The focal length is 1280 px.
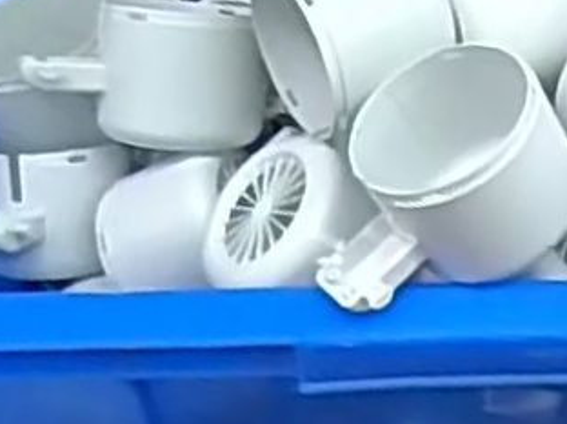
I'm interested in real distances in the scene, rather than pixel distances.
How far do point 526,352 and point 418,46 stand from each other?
97 millimetres

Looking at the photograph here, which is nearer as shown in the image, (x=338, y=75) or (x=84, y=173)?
(x=338, y=75)

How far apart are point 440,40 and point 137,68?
108 mm

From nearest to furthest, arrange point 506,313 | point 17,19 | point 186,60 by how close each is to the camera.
point 506,313 < point 186,60 < point 17,19

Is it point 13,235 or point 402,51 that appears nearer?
point 402,51

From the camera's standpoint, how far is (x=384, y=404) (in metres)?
0.47

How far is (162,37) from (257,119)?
4.6 cm

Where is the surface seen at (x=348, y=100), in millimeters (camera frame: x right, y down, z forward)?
(19, -33, 379)

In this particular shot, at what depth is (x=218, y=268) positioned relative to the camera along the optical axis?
0.41 m

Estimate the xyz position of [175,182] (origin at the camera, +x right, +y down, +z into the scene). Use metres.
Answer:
(-0.036, -0.010, 0.436)

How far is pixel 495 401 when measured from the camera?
459 mm

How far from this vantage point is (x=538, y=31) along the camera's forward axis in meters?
0.39

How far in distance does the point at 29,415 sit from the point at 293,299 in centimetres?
11.0

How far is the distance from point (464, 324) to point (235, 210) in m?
0.09

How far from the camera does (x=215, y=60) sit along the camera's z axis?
440 millimetres

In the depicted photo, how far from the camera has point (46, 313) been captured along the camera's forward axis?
394 millimetres

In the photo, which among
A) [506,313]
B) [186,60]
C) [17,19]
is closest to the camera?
[506,313]

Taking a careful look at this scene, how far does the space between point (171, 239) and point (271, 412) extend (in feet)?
0.25

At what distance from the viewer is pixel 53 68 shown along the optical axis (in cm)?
43.2

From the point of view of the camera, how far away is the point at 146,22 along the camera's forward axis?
0.43 m

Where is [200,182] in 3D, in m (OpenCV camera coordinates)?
(-0.027, -0.010, 0.433)

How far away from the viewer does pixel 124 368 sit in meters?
0.41

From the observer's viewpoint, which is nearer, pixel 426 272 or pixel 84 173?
pixel 426 272
